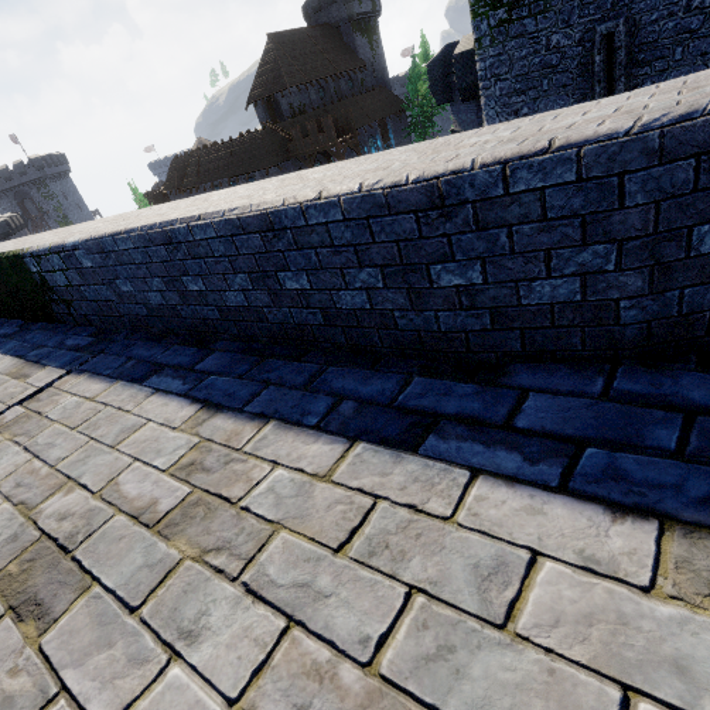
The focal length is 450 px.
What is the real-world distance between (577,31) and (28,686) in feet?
59.4

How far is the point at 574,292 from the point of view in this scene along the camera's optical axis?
2.07 m

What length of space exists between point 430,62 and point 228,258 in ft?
76.2

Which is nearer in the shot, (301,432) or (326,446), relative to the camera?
(326,446)

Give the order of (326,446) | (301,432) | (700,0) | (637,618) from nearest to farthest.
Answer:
(637,618)
(326,446)
(301,432)
(700,0)

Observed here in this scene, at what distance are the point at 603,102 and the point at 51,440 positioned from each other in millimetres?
3911

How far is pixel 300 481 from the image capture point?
2.07 m

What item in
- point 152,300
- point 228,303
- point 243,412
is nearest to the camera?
point 243,412

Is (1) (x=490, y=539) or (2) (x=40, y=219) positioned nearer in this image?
(1) (x=490, y=539)

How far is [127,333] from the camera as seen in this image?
483 centimetres

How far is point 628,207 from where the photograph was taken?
1813mm

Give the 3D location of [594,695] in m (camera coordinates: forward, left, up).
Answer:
(1.08, -0.59, -0.84)

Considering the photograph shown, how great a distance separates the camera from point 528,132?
84.6 inches

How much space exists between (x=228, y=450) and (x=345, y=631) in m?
1.32

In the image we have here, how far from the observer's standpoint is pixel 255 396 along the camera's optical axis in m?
2.89

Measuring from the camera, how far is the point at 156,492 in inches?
91.5

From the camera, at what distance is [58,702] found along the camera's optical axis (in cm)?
148

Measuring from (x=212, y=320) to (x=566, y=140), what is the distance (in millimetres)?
2863

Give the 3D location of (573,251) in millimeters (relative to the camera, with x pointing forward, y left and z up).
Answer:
(1982, -941, 442)

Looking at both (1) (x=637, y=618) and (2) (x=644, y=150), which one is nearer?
(1) (x=637, y=618)

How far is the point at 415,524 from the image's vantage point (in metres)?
1.67

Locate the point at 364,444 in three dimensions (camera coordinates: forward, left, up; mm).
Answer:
(2156, -43, -437)

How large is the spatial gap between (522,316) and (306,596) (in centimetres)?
159
